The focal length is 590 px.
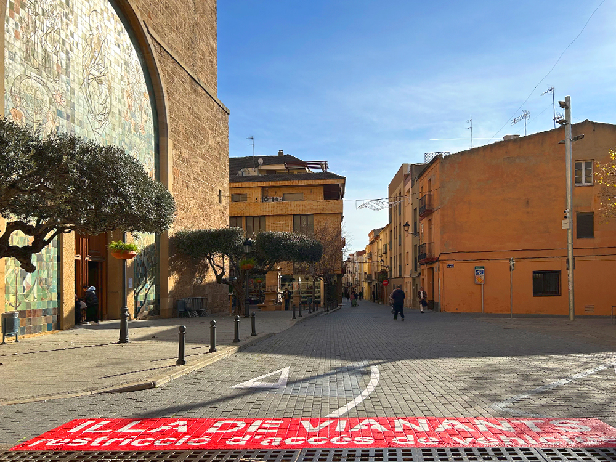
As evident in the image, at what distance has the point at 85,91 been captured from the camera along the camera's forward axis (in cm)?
2000

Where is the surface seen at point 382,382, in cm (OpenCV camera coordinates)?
(113, 231, 902)

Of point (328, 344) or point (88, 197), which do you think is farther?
point (328, 344)

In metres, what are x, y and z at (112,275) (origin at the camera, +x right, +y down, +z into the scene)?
(-7.68, 1.75, 23.23)

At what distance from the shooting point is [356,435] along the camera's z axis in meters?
5.83

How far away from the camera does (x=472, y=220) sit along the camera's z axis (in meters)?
34.7

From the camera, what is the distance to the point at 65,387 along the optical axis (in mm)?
8562

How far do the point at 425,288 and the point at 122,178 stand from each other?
32.4 meters

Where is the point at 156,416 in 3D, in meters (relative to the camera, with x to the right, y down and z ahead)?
(-1.76, 2.15, 6.88)

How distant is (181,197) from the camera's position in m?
29.2

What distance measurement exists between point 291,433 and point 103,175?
25.6 feet

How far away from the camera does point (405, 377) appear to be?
9.50 meters

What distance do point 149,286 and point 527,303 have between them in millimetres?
20315

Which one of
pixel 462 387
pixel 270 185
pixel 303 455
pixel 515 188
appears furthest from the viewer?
pixel 270 185

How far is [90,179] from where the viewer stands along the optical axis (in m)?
11.8

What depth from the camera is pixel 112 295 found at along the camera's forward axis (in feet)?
76.7

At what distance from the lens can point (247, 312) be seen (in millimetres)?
26922

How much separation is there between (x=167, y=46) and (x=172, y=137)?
14.2 feet

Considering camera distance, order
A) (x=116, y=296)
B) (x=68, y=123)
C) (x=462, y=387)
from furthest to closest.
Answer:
1. (x=116, y=296)
2. (x=68, y=123)
3. (x=462, y=387)

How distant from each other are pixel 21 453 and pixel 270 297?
34232 mm

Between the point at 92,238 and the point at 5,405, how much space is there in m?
15.8

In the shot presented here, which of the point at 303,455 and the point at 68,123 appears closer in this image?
the point at 303,455

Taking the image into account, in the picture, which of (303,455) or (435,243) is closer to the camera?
(303,455)
